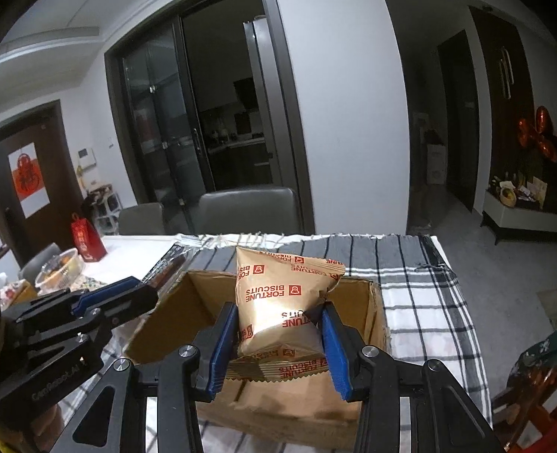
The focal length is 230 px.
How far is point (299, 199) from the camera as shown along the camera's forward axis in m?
1.422

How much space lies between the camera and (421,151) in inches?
106.36

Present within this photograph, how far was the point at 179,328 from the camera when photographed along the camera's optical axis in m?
0.248

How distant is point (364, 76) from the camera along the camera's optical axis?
3.117 feet

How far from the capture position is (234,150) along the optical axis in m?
3.372

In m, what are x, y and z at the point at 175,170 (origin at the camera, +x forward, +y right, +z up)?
(1.699, -0.833, 0.466)

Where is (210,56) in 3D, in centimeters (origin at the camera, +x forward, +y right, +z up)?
(283.3, -107.5, 275.2)

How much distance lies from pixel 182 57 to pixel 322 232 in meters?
1.592

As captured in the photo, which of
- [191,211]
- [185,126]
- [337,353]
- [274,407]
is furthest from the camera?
[191,211]

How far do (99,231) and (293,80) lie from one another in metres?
2.244

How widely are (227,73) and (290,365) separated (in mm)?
3890

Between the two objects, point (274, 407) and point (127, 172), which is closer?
point (274, 407)

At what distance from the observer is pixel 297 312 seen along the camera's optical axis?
3.77 inches

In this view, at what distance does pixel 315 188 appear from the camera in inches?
52.79

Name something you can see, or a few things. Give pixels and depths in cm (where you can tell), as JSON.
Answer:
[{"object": "clear bowl", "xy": [56, 272]}, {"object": "red gift bag", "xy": [86, 242], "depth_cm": 68.3}, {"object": "grey-and-white checked cloth", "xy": [416, 287], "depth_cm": 36.8}]

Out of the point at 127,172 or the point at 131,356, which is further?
the point at 127,172

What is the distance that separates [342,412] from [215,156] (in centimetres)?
354.3

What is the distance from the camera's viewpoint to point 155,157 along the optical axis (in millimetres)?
1685
